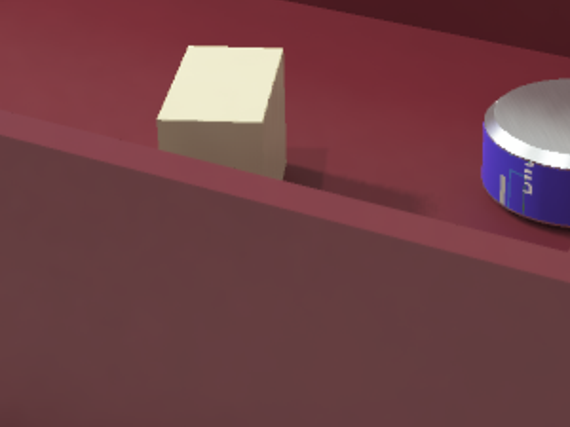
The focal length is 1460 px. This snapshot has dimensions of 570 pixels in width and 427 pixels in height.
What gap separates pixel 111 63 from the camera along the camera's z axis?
2.479 ft

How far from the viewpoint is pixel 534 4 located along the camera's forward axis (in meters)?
0.748

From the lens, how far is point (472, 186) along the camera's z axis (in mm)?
631

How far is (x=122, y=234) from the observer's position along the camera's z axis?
1.355 feet

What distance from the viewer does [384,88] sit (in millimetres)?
722
